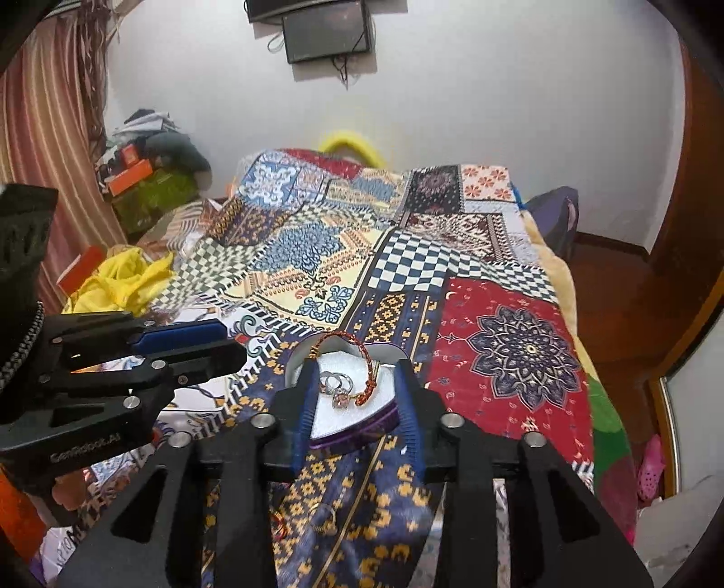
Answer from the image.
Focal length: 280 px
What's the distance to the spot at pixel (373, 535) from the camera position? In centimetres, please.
13 cm.
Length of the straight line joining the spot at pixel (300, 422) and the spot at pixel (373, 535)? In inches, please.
5 in.
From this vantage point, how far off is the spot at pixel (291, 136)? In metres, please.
1.29 m.
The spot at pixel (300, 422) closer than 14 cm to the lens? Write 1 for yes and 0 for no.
1
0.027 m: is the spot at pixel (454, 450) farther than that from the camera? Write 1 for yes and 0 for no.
1
